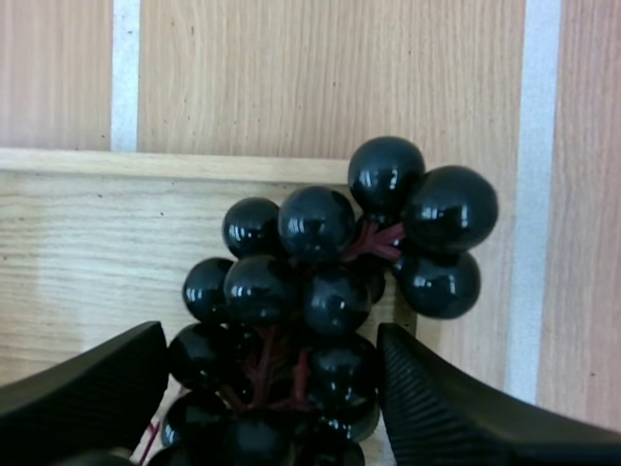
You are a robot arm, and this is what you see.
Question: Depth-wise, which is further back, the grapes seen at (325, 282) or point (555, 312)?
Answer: point (555, 312)

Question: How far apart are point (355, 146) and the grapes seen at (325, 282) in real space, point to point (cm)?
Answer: 6.9 cm

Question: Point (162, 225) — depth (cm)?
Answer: 14.9 cm

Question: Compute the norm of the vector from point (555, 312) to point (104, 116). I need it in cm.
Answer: 19.6 cm

